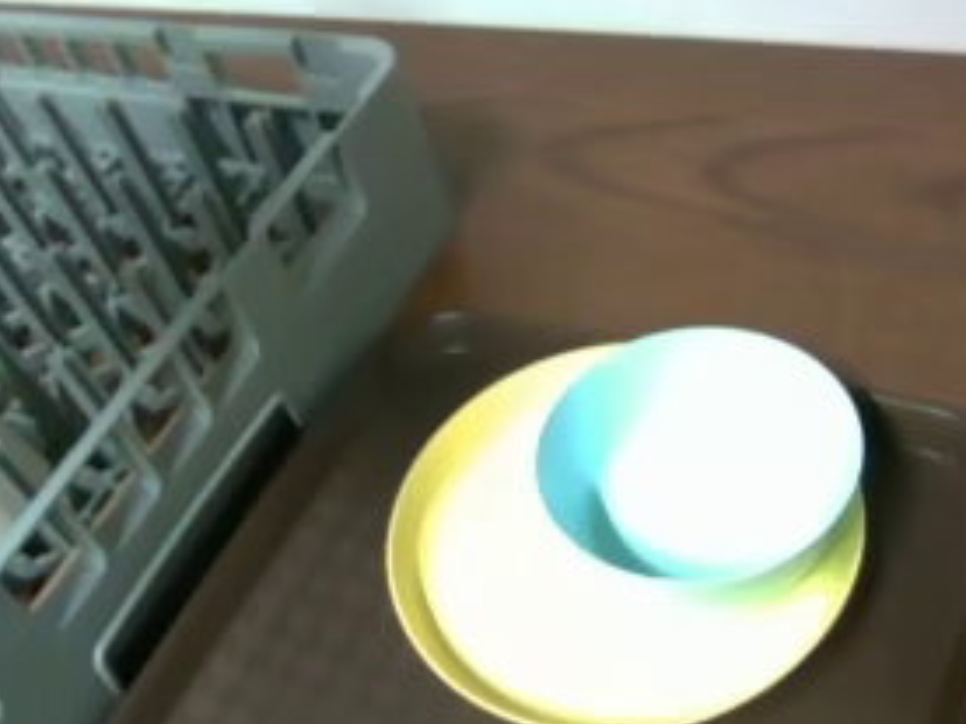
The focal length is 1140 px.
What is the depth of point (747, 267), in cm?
53.2
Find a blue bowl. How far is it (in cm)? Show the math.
Location: (701, 431)
Edge pixels: (543, 431), (859, 476)
Apparent span = √((859 - 543)² + (476 - 431)²) = 319 px
True span ≈ 11.9 cm
Depth = focal length × true span / apparent span = 1140 × 11.9 / 319 = 42.5 cm
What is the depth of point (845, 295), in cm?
50.6
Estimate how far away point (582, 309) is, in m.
0.547
